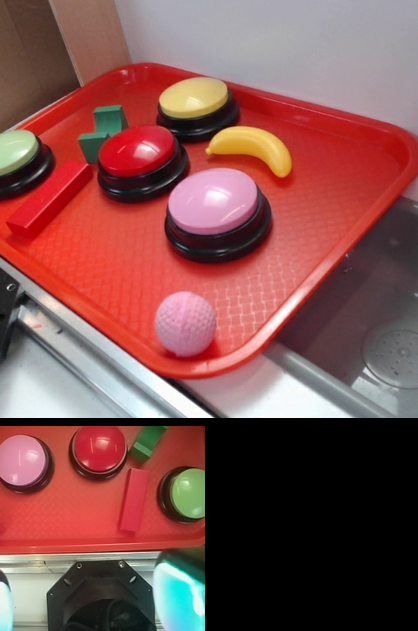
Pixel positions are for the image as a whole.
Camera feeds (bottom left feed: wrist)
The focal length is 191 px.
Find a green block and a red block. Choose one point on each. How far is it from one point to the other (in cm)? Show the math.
Green block: at (149, 439), depth ≈ 29.8 cm
Red block: at (134, 499), depth ≈ 29.0 cm
Difference across the image ≈ 10.0 cm
Depth difference = 29.8 - 29.0 = 0.8 cm
Straight-line distance = √(difference across the image² + depth difference²) = √(10.0² + 0.8²) = 10.0 cm
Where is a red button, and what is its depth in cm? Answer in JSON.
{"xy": [99, 448], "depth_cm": 26.9}
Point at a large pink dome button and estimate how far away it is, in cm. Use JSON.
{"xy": [22, 462], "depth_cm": 26.4}
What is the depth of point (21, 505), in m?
0.30
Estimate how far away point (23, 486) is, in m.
0.27
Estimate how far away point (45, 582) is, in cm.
28.9
